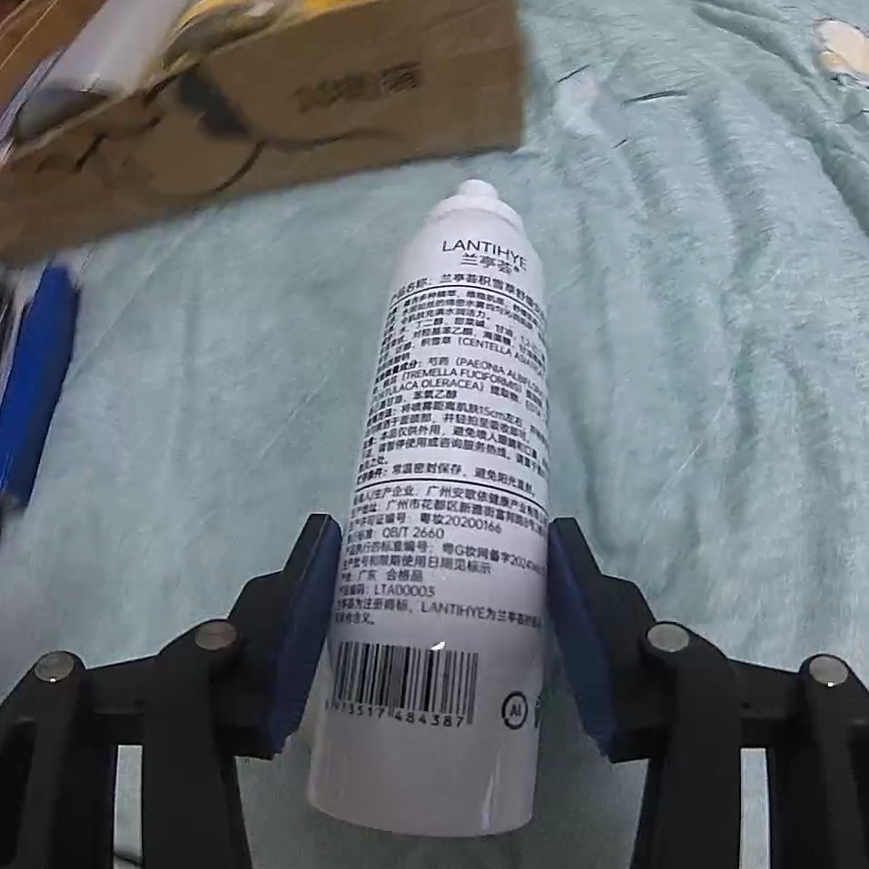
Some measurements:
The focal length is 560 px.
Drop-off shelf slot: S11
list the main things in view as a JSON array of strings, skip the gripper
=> ["white bottle", "cardboard box", "blue object", "pale green fabric"]
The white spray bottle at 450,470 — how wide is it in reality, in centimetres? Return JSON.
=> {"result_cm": 4.2}
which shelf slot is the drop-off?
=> Slot S11
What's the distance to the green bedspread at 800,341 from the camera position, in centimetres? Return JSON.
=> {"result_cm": 14.8}
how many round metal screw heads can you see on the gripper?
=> There are four round metal screw heads on the gripper.
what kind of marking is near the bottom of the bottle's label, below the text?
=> There is a black striped barcode with digits under it.
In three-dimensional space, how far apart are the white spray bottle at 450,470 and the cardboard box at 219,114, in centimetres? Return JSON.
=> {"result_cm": 16.0}
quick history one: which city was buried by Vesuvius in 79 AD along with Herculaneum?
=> Pompeii was buried by the eruption of Vesuvius in 79 AD.
